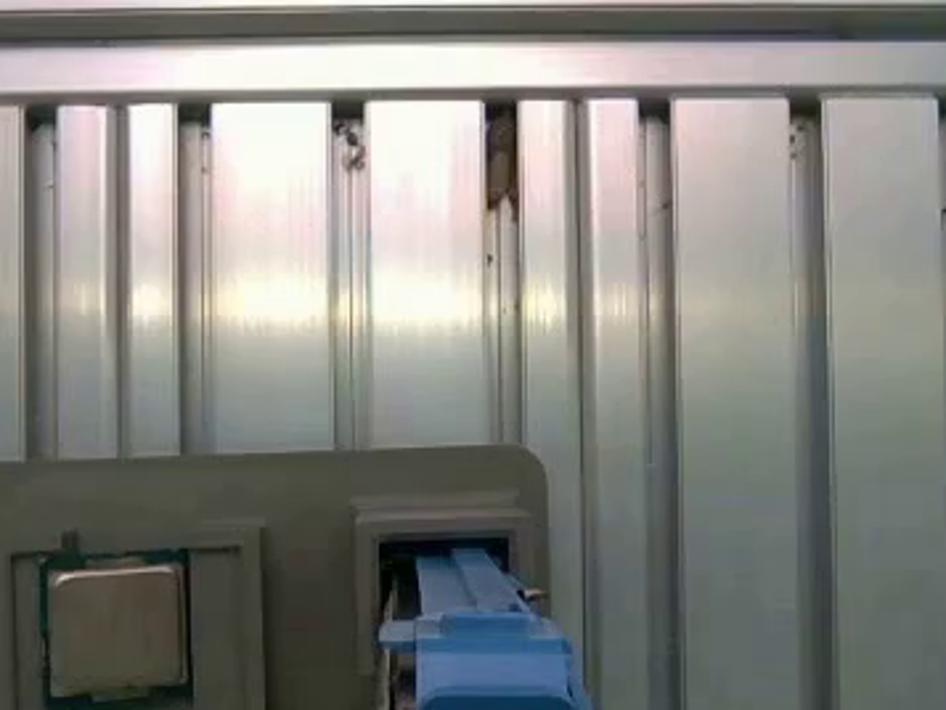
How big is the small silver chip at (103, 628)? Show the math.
True span ≈ 3.2 cm
Endpoints: (48, 632), (182, 623)
Span in the image = √((182 − 48)² + (632 − 623)²) = 134 px
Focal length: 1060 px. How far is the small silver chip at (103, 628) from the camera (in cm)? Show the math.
Distance = focal length × true span ÷ span in the image = 1060 × 3.2 ÷ 134 = 25.3 cm
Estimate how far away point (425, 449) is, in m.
0.266
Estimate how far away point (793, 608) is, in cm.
27.3
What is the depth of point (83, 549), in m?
0.259
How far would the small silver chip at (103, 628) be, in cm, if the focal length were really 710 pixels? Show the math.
Distance = focal length × true span ÷ span in the image = 710 × 3.2 ÷ 134 = 17.0 cm
